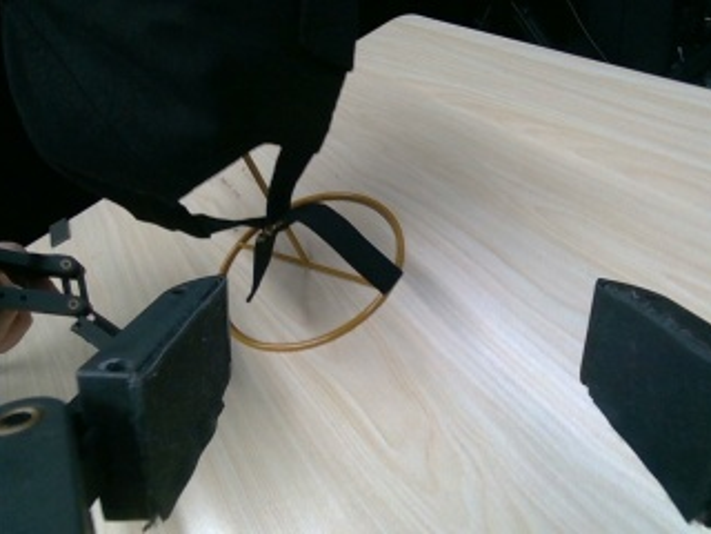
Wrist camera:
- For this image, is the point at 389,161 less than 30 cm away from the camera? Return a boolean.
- false
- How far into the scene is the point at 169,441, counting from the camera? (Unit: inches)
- 2.8 in
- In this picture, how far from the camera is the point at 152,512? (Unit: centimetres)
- 6.8 cm
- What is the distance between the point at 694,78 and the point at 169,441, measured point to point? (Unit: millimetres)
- 1659 mm
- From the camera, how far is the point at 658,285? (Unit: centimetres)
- 28.3 cm
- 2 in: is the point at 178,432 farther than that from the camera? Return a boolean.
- true
